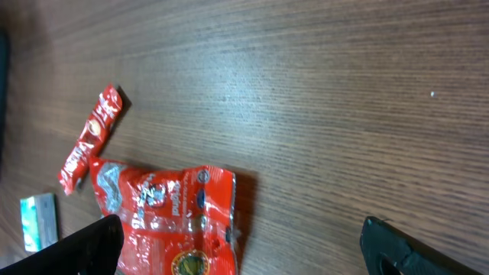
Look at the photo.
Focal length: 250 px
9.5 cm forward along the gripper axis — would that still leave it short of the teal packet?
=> yep
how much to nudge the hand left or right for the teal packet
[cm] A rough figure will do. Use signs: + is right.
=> -27
